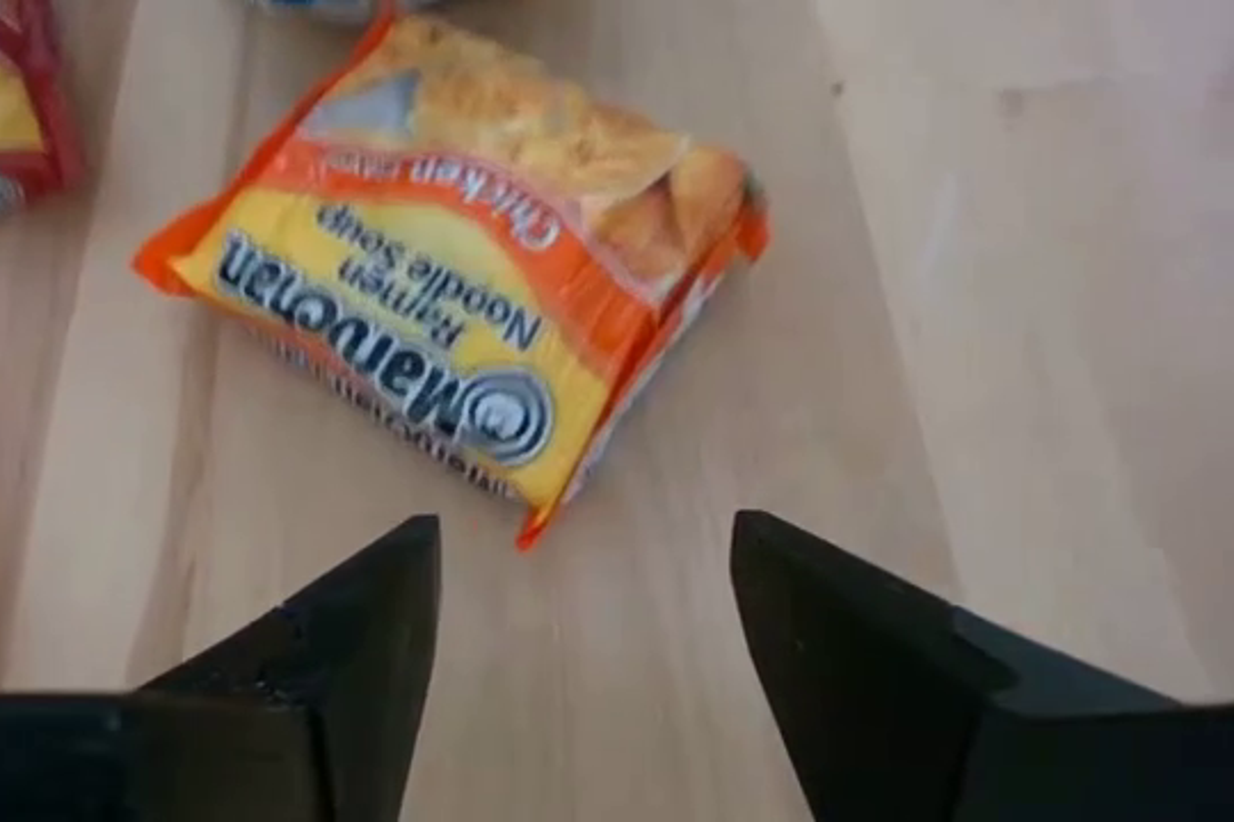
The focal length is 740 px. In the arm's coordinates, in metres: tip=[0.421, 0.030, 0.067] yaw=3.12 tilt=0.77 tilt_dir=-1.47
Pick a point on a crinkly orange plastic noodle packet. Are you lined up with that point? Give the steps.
Crinkly orange plastic noodle packet: pixel (471, 238)
Going straight down, the gripper lands at: (592, 612)
Gap right in the image ≈ -0.025 m
Gap up in the image ≈ 0.082 m
Image right, in the arm's axes = (cos(yaw), sin(yaw)) = (cos(3.12), sin(3.12)) = (-1.000, 0.022)
Image up, in the arm's axes = (-sin(yaw), cos(yaw)) = (-0.022, -1.000)
Move = gap right · image right + gap up · image up = -0.025 · (-1.000, 0.022) + 0.082 · (-0.022, -1.000) = (0.023, -0.083) m
New position = tip + move = (0.421, 0.030) + (0.023, -0.083) = (0.444, -0.053) m
Distance to move = √(0.023² + (-0.083)²) = 0.086 m
Lined up (within 0.02 m)? 0.086 ≥ 0.02, so no
